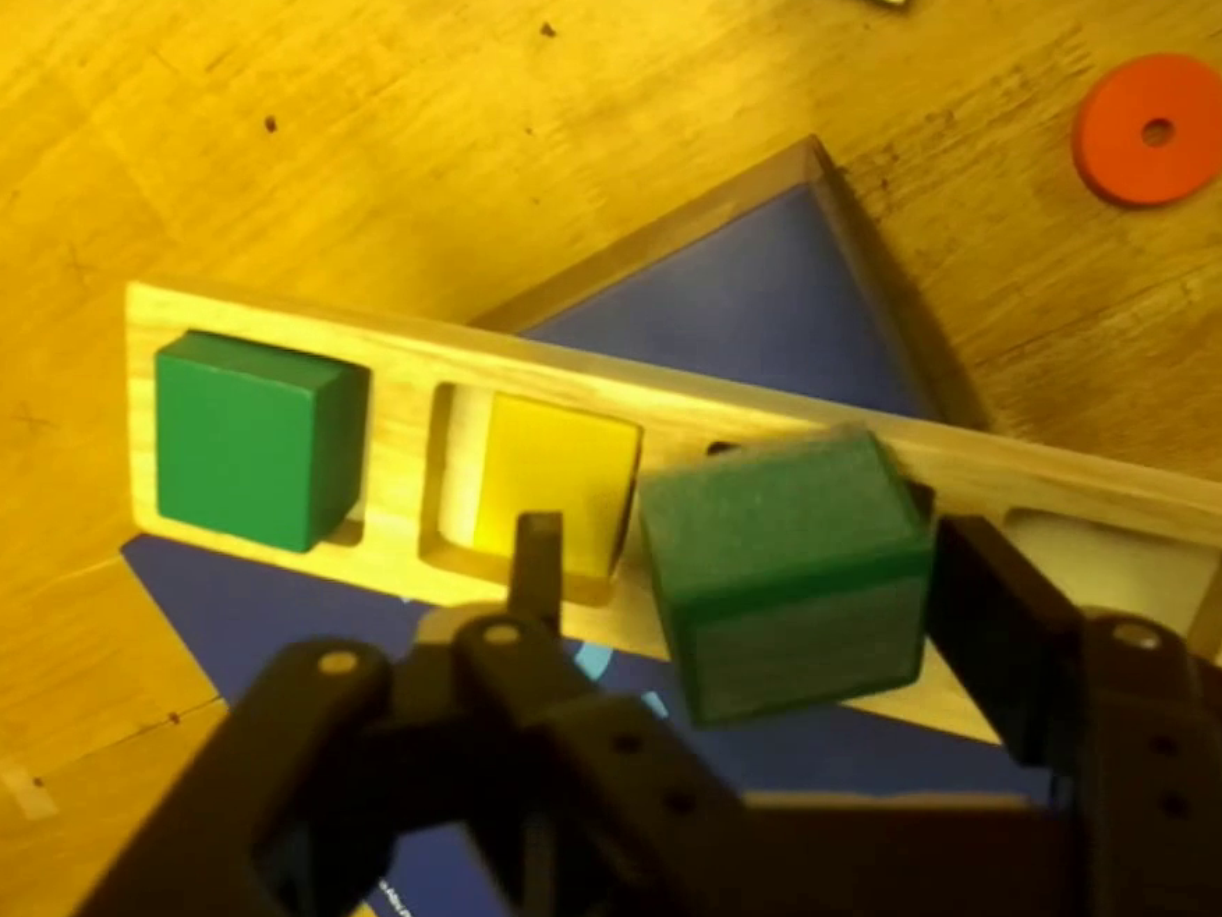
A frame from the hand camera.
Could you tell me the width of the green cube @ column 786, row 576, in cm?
4 centimeters
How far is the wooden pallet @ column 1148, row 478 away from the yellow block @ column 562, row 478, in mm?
99 millimeters
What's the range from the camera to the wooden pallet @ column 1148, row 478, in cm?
17 centimeters
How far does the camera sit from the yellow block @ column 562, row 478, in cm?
19 centimeters
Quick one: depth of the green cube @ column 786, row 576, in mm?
150 millimeters
